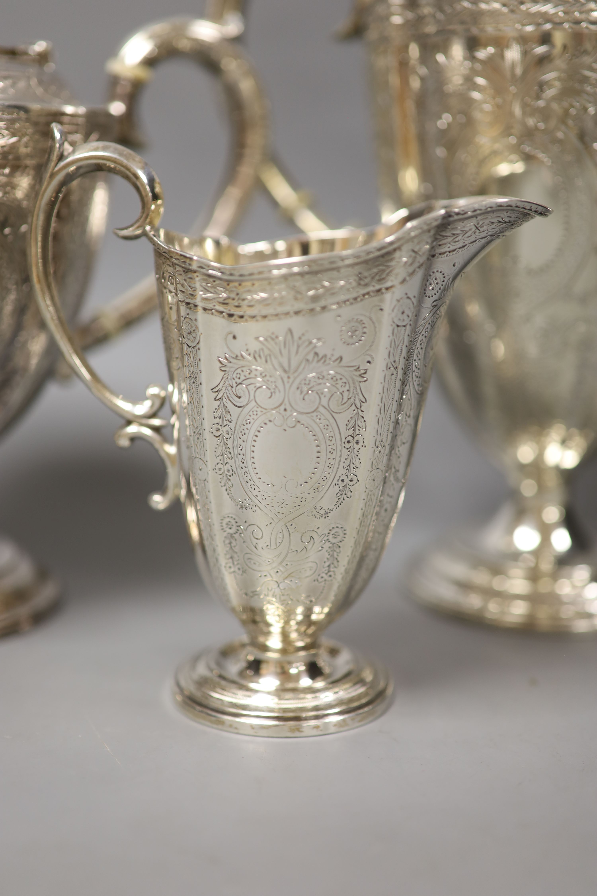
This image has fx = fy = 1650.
Input: Estimate depth: pixel (594,556). [centimeters]
Output: 47.2
Input: From this vantage point, how far off is the stepped circular base at pixel (282,690) (centimeters)?
Output: 38.3
Input: Does the silver cream jug appear closer to the camera than pixel (586,401) in this picture?
Output: yep
Input: I want to know how far pixel (20,161) is from the camera. [centimeters]
Output: 39.8
Input: What distance separates pixel (369,277) from the camera (centimeters)?
Output: 35.7
